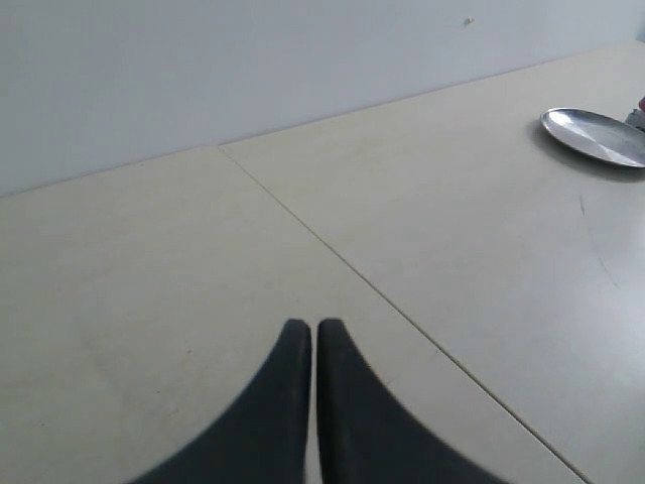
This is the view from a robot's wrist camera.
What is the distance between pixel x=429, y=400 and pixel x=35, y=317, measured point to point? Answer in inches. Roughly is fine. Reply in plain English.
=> The distance is about 13 in.
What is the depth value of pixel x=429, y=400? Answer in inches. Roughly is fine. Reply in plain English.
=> Close to 16 in.
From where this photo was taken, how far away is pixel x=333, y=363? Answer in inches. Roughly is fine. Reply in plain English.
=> The camera is 4 in from pixel x=333, y=363.
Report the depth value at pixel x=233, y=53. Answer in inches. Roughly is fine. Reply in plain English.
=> Roughly 24 in from the viewpoint.
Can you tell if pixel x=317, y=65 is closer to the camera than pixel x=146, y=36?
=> no
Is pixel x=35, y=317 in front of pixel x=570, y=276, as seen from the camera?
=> yes
